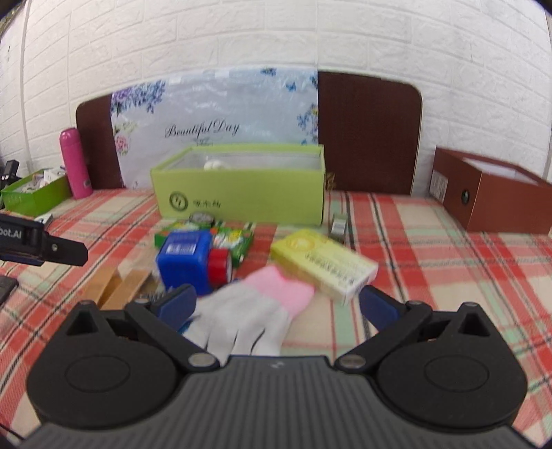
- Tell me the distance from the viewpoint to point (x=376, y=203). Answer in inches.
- about 17.5 inches
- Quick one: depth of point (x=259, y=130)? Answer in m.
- about 0.479 metres
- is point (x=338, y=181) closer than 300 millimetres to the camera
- no
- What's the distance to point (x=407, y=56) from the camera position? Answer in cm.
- about 38.5 centimetres
